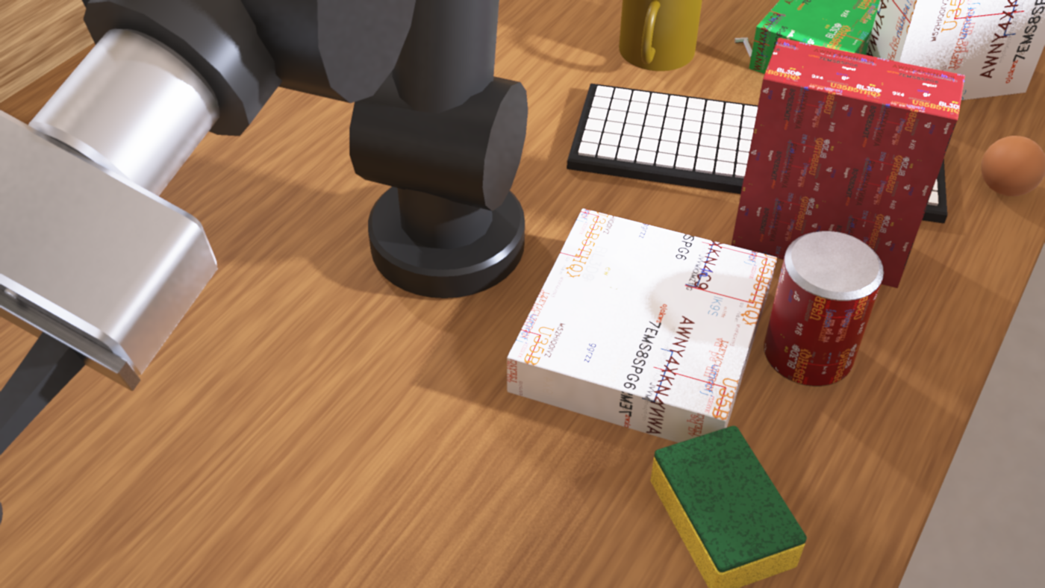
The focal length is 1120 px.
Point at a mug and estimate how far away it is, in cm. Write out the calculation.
Position in the image: (659, 33)
Edge pixels: (620, 31), (696, 36)
Span in the image = √((696 - 620)² + (36 - 31)²) = 76 px
True span ≈ 8.1 cm
Depth = focal length · true span / span in the image = 1120 · 8.1 / 76 = 119.4 cm
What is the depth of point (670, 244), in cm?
95.8
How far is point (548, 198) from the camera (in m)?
1.06
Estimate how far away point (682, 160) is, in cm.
107.8
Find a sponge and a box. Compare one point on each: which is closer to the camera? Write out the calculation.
Sponge: pixel (726, 509), depth ≈ 78.2 cm
Box: pixel (845, 151), depth ≈ 90.4 cm
Depths: 78.2 < 90.4
Answer: sponge
